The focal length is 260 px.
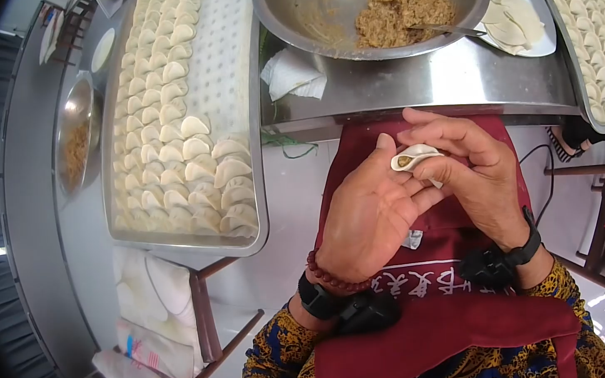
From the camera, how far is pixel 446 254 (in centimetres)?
24.5

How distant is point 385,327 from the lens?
0.664ft

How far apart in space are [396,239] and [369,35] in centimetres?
25.3

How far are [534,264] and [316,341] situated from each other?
0.819 ft

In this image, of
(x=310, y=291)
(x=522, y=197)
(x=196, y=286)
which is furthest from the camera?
(x=196, y=286)

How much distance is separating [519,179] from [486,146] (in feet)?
0.80

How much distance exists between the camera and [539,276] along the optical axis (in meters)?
0.17

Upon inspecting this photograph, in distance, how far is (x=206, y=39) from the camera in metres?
0.35

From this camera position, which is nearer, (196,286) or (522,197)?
(522,197)

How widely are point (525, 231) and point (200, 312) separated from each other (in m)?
0.75

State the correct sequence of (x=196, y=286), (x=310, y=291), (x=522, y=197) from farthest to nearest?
(x=196, y=286)
(x=522, y=197)
(x=310, y=291)

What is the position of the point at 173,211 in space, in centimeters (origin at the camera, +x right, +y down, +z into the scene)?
(-20.0, 3.5, 35.5)

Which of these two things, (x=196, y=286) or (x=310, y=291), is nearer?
(x=310, y=291)

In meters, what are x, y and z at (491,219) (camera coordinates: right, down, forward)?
(0.161, 0.029, 0.175)

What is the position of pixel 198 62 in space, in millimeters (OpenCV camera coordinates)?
(-177, -198, 355)

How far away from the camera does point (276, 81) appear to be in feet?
0.99

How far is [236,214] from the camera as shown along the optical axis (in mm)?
309

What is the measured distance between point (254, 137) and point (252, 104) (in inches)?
1.49

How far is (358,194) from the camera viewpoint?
0.20m

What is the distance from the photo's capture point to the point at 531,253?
0.17 metres

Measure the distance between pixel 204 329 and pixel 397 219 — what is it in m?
0.68

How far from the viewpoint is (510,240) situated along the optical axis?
0.18 metres
